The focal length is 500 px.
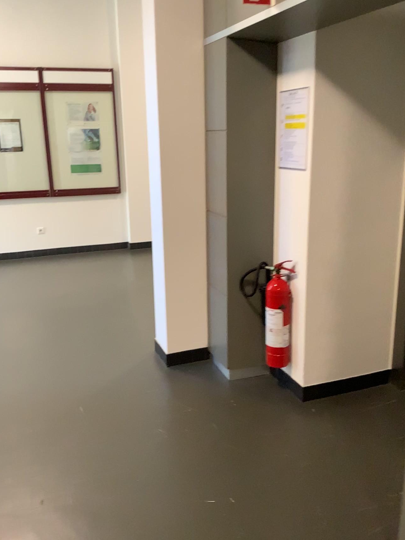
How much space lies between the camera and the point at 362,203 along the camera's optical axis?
9.53ft

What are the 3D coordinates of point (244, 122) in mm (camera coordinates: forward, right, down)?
(2908, 240, -850)

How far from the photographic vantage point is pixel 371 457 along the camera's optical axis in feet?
8.29

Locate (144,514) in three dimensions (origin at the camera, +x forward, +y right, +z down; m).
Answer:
(2.17, -0.25, 1.04)

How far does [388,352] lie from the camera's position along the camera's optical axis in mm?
3243

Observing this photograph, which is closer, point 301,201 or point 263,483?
point 263,483

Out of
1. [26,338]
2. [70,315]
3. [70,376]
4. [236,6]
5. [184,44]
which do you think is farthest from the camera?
[70,315]

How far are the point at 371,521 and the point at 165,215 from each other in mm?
2052

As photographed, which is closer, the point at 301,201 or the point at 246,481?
the point at 246,481

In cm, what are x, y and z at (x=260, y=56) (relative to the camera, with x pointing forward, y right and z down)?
(282, 33, -120)

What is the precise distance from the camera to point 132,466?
248 cm

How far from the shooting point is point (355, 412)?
9.65ft

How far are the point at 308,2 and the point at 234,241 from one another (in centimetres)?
142

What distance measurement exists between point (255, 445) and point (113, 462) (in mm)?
733

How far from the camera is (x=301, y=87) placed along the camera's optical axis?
8.92 ft

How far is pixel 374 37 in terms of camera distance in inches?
105

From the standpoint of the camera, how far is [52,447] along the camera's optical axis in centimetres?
263

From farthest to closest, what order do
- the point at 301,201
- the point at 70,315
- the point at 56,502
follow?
the point at 70,315, the point at 301,201, the point at 56,502

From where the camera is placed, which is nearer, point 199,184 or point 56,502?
point 56,502

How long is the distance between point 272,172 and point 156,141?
2.55 feet

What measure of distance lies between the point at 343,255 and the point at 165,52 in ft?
5.34

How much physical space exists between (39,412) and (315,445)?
157 cm

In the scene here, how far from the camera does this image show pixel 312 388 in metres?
3.08
